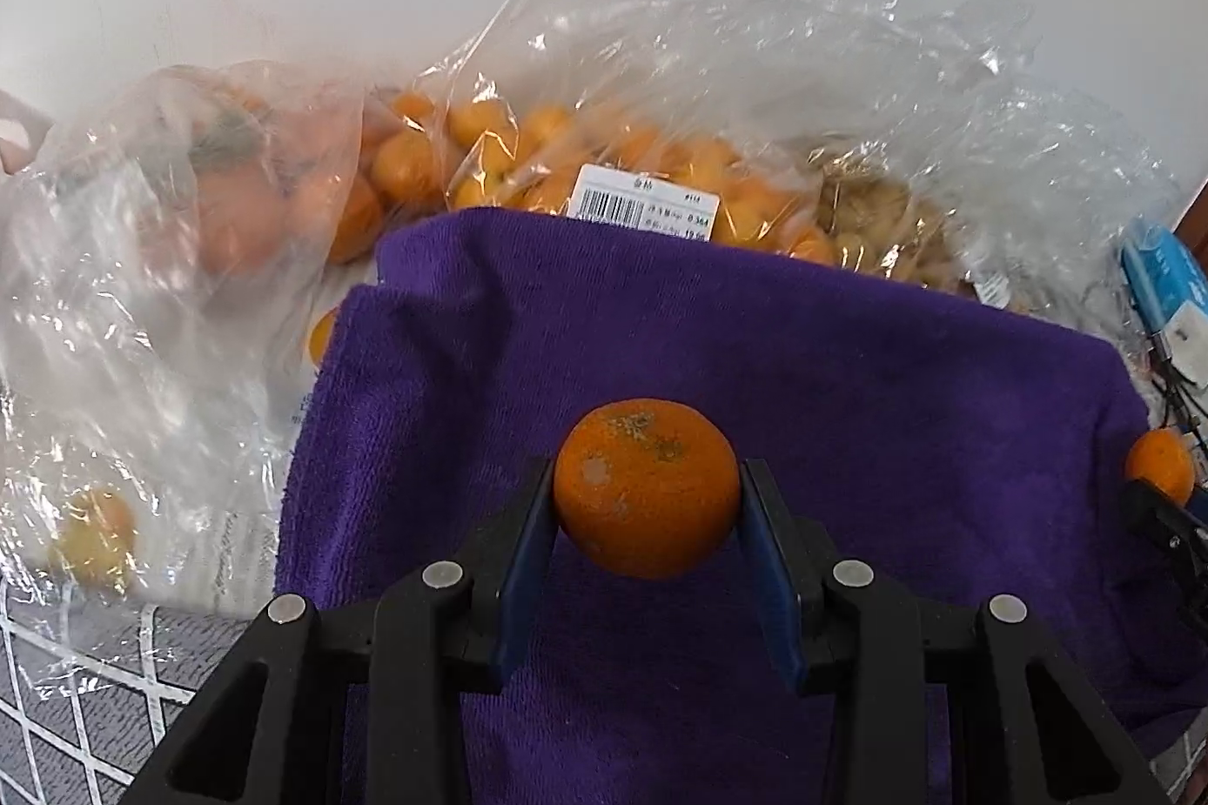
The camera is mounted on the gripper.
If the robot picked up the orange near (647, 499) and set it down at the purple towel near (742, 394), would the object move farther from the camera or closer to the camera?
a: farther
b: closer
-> a: farther
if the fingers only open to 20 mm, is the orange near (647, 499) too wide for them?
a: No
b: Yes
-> b: Yes
